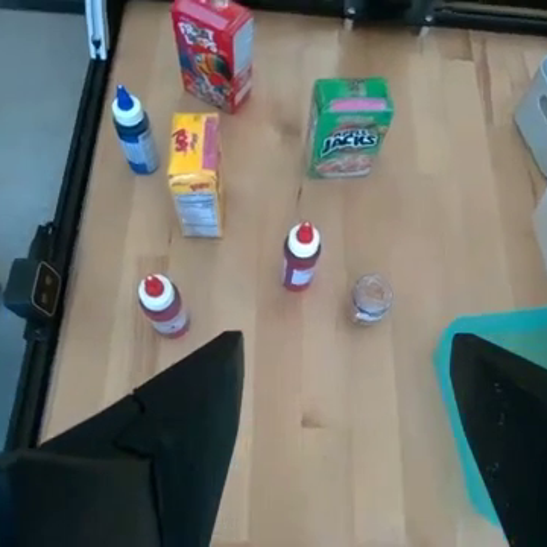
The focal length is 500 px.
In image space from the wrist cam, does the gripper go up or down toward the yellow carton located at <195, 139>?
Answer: up
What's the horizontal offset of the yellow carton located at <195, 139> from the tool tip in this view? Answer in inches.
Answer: left 4.2 inches
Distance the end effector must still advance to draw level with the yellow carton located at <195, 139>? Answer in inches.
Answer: 13.6 inches
